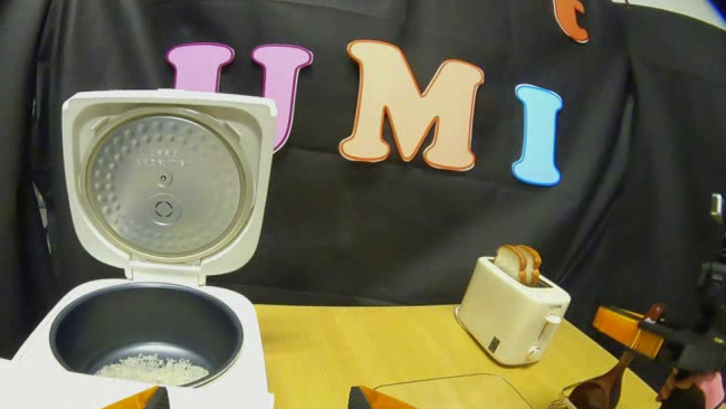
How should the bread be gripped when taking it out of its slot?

Gently, by the top edge

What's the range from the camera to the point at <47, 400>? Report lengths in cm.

11.9 centimeters

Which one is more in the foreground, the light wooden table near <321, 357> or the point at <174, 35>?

the light wooden table near <321, 357>

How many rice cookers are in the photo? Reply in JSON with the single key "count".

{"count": 1}

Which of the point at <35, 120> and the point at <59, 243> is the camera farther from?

the point at <59, 243>

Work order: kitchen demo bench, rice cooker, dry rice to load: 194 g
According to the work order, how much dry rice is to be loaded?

194 g

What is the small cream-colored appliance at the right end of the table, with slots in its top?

A toaster

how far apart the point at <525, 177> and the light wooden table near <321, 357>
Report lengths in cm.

74.6 centimeters

